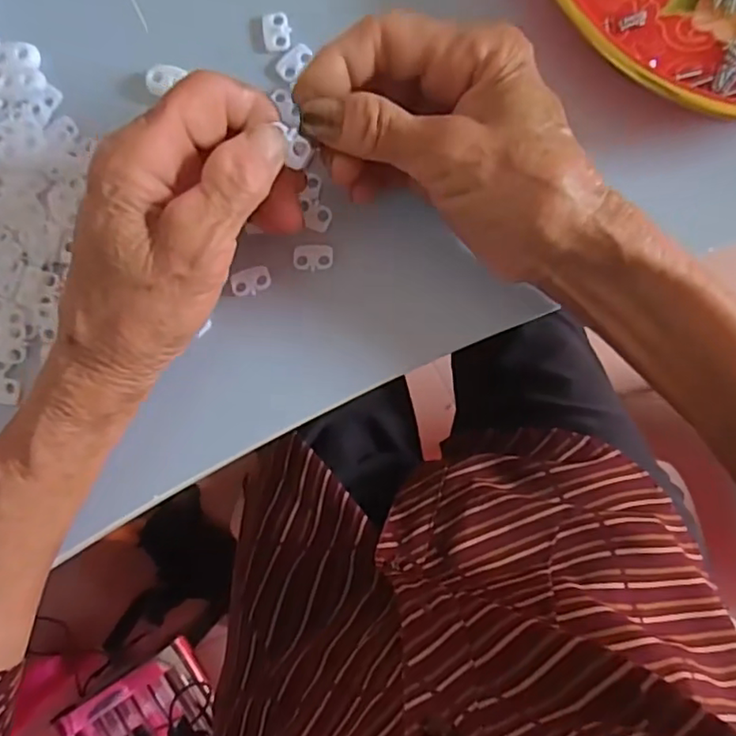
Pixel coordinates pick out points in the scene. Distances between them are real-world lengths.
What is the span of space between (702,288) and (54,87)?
29.3 cm

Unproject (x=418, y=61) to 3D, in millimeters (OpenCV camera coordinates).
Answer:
(18, -112, 219)

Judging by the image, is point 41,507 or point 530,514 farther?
point 530,514

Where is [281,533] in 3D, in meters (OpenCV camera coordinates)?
(-0.062, 0.118, 0.428)

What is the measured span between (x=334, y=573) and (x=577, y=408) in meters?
0.22

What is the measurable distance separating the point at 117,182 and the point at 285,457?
0.30 m

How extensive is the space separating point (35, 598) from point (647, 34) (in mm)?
361

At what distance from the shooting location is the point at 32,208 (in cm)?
26.9

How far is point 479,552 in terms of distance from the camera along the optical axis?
394mm

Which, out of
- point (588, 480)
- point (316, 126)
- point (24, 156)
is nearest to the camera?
point (316, 126)

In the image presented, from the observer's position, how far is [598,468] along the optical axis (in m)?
0.43

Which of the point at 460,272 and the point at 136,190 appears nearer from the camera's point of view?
the point at 136,190

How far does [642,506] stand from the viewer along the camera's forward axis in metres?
0.42

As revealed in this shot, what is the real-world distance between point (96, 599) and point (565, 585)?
86.0 cm

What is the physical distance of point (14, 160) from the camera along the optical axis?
27.1 centimetres

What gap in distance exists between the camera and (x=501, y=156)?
0.20m

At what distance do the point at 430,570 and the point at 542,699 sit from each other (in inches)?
5.07

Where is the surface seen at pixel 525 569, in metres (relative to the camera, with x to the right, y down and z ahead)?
(0.101, 0.129, 0.385)

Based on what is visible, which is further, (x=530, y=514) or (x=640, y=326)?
(x=530, y=514)

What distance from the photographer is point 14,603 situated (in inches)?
9.31

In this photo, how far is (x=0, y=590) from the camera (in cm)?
22.8

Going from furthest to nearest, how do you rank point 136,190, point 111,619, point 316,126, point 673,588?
point 111,619
point 673,588
point 316,126
point 136,190

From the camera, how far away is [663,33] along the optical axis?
27.0 cm
